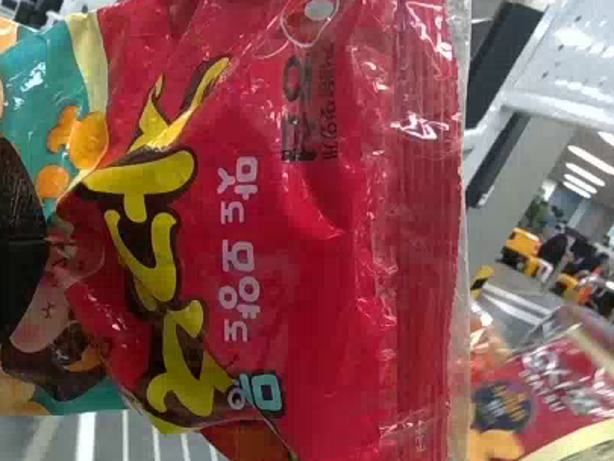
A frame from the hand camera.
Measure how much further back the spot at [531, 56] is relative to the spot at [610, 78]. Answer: 8.9 cm
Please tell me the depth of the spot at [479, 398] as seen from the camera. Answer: 37.3 cm
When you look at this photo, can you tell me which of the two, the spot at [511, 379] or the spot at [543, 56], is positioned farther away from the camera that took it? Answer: the spot at [543, 56]
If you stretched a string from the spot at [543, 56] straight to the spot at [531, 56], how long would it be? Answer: 1.6 cm
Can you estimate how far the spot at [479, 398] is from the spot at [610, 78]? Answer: 25.8 cm
